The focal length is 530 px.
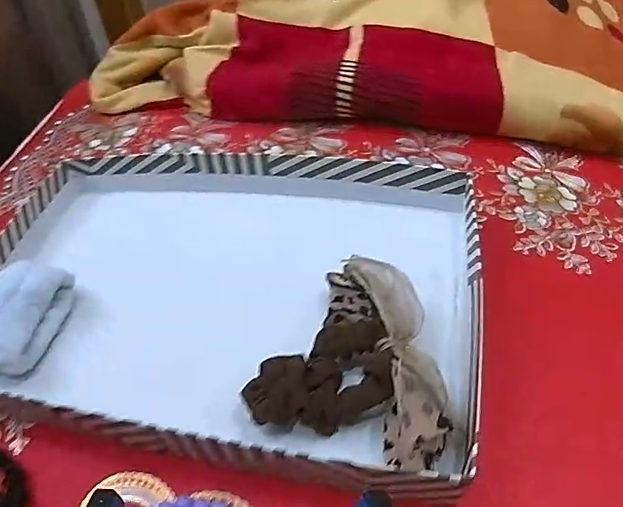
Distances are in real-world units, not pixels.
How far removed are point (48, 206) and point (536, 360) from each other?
37.6cm

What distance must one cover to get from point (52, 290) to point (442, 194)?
10.84 inches

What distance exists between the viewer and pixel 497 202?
394 mm

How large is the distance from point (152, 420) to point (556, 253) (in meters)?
0.292

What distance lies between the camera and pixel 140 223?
0.392 m

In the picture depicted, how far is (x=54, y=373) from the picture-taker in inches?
11.51

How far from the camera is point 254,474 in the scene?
0.241 metres

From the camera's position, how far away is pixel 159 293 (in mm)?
335

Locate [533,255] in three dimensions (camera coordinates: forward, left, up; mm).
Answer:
(350, -156, 5)

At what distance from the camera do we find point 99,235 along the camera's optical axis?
0.387 metres

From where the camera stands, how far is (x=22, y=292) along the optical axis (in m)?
0.299

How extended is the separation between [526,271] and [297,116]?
25.2 cm

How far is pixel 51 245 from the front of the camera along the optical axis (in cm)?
38.4

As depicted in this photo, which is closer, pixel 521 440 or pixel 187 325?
pixel 521 440

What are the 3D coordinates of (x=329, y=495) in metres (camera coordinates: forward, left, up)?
(0.232, -0.011, -0.114)

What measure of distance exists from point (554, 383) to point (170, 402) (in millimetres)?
219

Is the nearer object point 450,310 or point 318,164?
point 450,310

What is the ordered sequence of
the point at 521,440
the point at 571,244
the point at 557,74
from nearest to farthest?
the point at 521,440 < the point at 571,244 < the point at 557,74

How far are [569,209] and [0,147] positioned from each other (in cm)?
68.2

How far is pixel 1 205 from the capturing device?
0.448 meters

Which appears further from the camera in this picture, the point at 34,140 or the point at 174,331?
the point at 34,140

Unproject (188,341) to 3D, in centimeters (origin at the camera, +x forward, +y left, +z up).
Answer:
(30.4, 7.3, -5.2)

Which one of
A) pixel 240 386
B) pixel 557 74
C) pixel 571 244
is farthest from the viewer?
pixel 557 74
